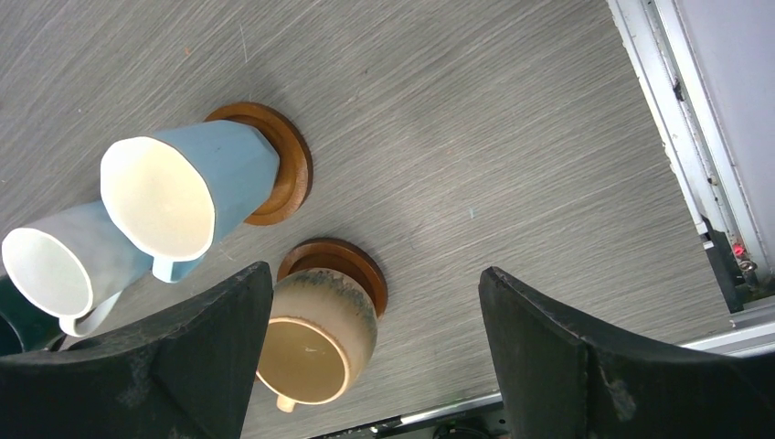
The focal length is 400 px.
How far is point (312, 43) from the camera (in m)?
0.303
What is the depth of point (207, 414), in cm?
9.5
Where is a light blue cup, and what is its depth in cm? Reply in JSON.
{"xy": [186, 177], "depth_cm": 23.3}
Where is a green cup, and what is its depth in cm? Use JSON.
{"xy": [30, 331], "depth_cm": 38.8}
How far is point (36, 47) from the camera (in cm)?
35.9
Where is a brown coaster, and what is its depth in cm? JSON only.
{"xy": [329, 253], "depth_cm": 35.9}
